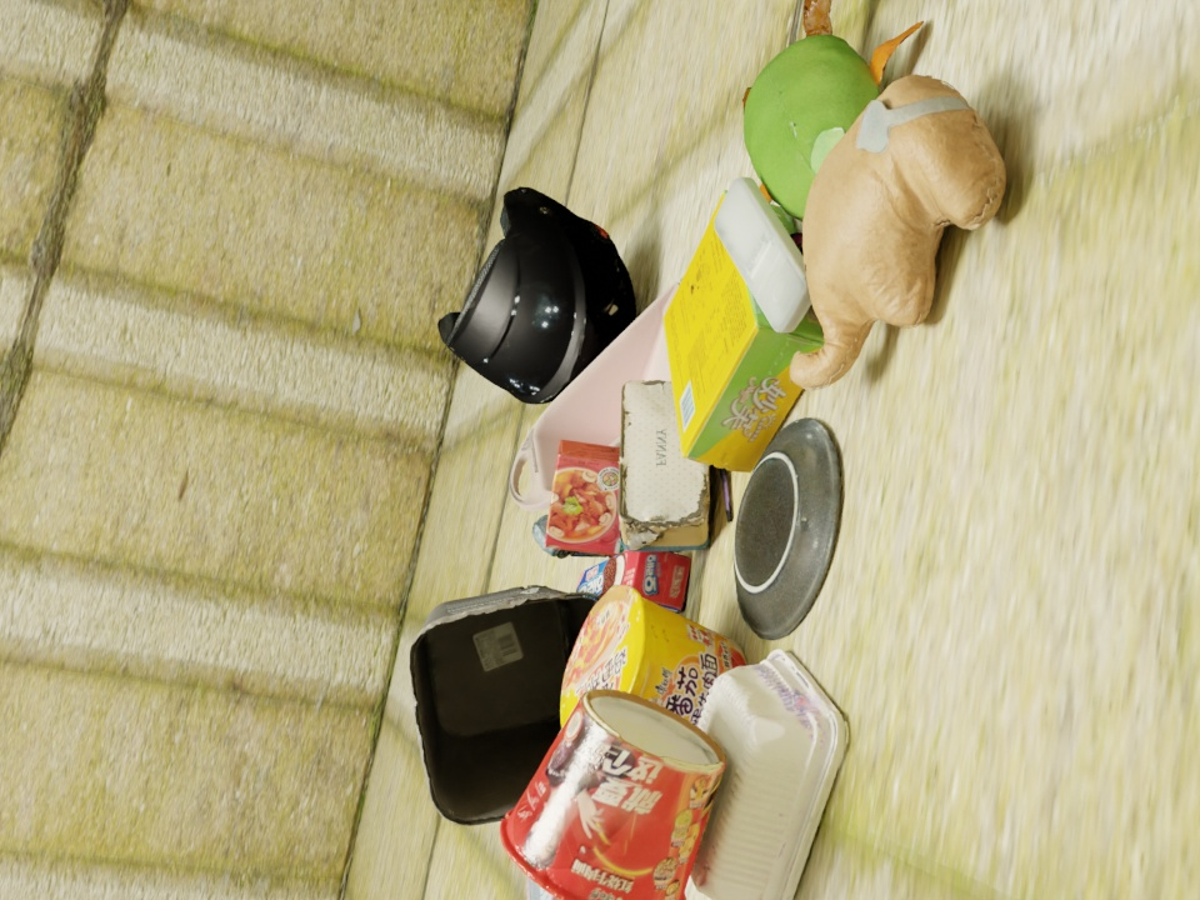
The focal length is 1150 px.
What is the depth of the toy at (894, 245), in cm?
78.9
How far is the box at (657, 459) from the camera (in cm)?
108.7
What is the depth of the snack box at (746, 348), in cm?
101.6
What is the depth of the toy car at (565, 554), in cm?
125.3
